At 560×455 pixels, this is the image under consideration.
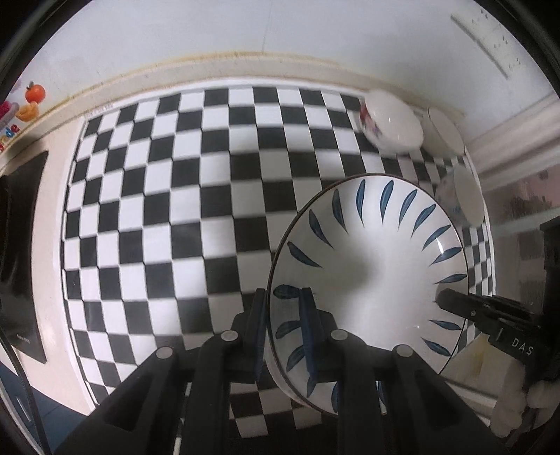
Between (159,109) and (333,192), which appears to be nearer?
(333,192)

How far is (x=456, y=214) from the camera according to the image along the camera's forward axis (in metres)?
0.25

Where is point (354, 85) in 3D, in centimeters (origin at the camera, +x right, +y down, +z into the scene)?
(12.6, -25.6, 28.0)

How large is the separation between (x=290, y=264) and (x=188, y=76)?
1.002 ft

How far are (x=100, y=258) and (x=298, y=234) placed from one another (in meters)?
0.23

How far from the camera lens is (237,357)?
0.07 meters

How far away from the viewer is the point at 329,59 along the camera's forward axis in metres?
0.24

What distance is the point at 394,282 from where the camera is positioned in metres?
0.14

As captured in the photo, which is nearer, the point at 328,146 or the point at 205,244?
the point at 205,244

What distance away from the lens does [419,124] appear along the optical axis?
0.796 feet

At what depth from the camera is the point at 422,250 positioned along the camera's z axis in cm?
13.9

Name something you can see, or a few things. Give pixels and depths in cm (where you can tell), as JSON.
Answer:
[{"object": "black cooktop", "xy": [20, 245]}, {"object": "checkered mat", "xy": [175, 210], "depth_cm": 20.9}]

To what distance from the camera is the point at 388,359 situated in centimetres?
6.3

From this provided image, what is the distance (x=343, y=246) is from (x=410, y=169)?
24.5 centimetres

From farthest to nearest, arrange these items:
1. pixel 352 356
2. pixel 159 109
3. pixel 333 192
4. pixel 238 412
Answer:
pixel 159 109 > pixel 238 412 > pixel 333 192 > pixel 352 356

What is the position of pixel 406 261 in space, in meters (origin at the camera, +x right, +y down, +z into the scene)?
(0.094, 0.019, 0.140)

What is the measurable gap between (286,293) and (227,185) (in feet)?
0.50

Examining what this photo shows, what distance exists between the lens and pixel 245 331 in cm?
8.1
